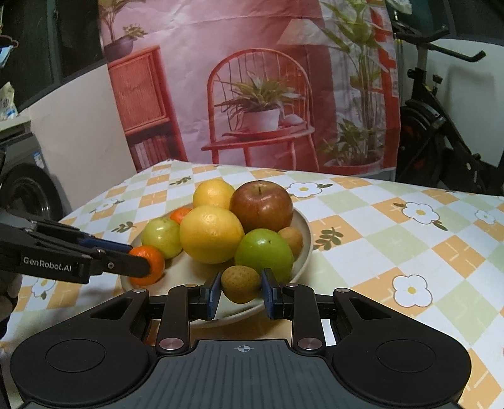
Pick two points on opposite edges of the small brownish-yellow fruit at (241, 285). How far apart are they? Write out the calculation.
Real size ≈ 2.4 cm
Edge pixels: (241, 265), (241, 304)
Size in pixels = 304 − 265 = 39 px
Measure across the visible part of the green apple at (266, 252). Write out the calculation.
Real size ≈ 4.6 cm
Edge pixels: (240, 242), (293, 263)
Size in pixels = √((293 − 240)² + (263 − 242)²) = 57 px
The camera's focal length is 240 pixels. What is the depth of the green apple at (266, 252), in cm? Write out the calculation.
Depth = focal length × real size / size in pixels = 240 × 4.6 / 57 = 19.4 cm
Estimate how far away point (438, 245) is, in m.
0.186
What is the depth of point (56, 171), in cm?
102.0
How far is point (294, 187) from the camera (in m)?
0.364
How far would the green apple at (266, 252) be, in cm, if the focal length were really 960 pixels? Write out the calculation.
Depth = focal length × real size / size in pixels = 960 × 4.6 / 57 = 77.5 cm
